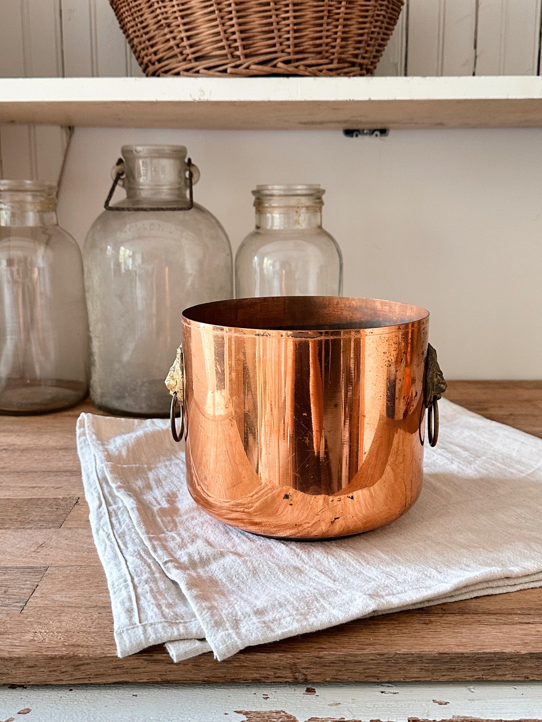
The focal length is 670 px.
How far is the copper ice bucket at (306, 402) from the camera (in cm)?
45.5
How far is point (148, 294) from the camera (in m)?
0.819
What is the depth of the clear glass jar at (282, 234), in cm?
84.9
